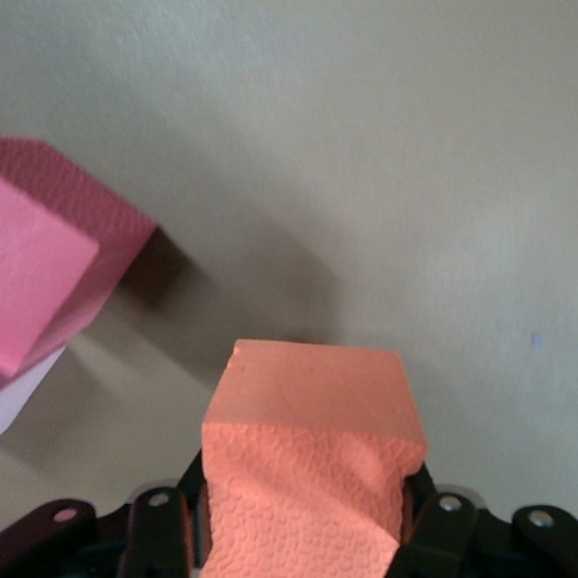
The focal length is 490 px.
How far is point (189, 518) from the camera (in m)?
0.12
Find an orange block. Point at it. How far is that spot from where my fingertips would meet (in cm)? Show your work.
Where the fingertips would meet: pixel (312, 473), depth: about 16.4 cm
Orange block: pixel (312, 434), depth: about 12.5 cm
Ahead = object depth - fingertip depth = 12.5 - 16.4 = -3.9 cm
Right of the fingertips: about 0.2 cm
Down from the fingertips: about -2.5 cm
Total distance = sqrt(ahead^2 + right^2 + down^2) = sqrt((-3.9)^2 + 0.2^2 + (-2.5)^2) = 4.6 cm
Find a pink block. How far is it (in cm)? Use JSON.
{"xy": [39, 243], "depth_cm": 15.8}
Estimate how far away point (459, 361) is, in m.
0.24
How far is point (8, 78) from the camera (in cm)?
19.9
